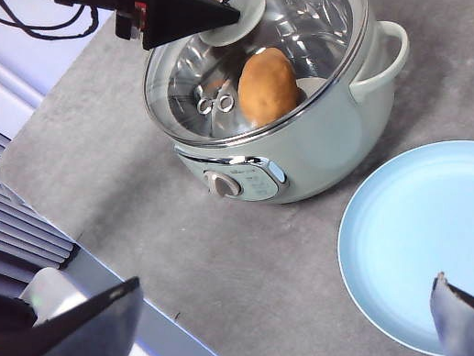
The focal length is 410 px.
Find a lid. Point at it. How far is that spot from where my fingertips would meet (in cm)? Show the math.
Where the fingertips would meet: at (288, 288), depth ≈ 13.4 cm
Lid: at (314, 26), depth ≈ 44.9 cm
Forward = object depth − fingertip depth = 44.9 − 13.4 = 31.5 cm
Right of the fingertips ≈ 2.8 cm
Down from the fingertips ≈ -22.4 cm
Straight-line distance = √(forward² + right² + down²) = √(31.5² + 2.8² + (-22.4)²) = 38.8 cm
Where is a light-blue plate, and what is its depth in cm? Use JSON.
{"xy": [471, 210], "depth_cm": 38.6}
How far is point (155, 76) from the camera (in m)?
0.450
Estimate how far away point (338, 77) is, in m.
0.342
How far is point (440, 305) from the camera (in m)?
0.126
